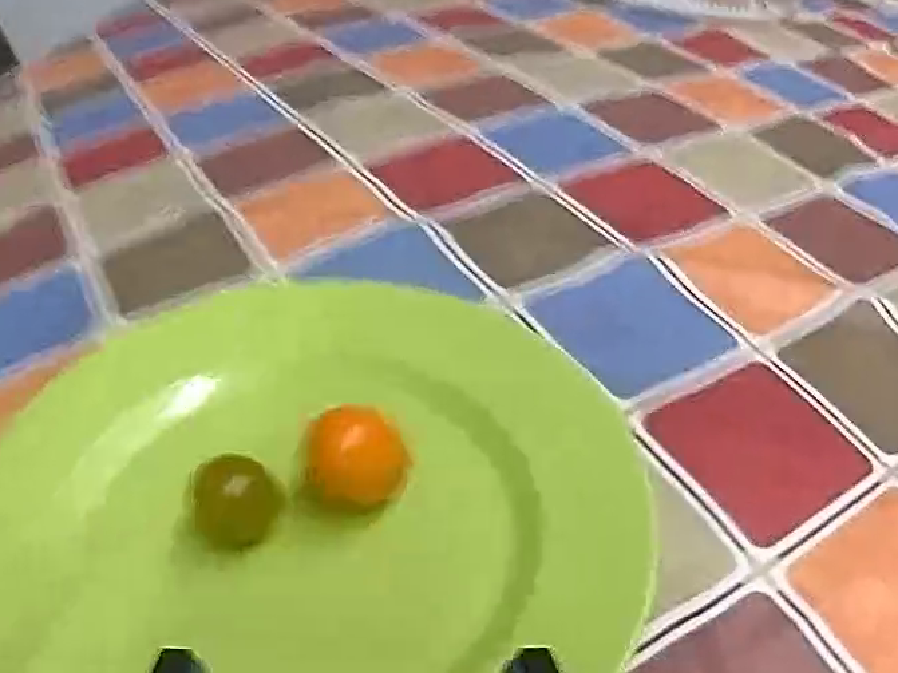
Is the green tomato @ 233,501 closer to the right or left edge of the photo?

left

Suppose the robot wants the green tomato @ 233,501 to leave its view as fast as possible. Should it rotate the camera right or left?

right

